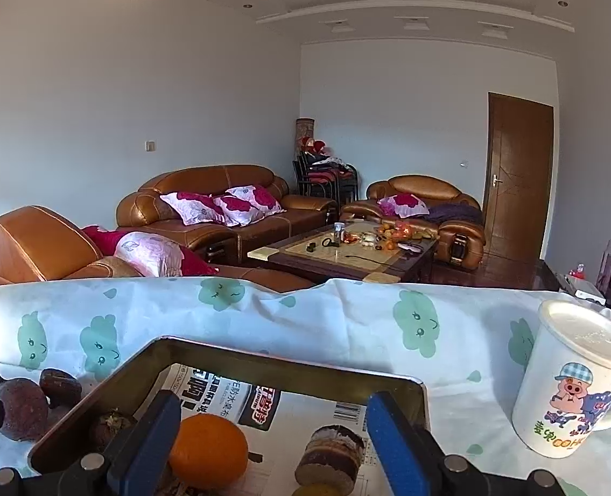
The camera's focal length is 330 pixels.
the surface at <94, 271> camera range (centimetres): 96
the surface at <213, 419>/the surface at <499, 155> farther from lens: surface at <499, 155>
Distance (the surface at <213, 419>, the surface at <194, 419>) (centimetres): 1
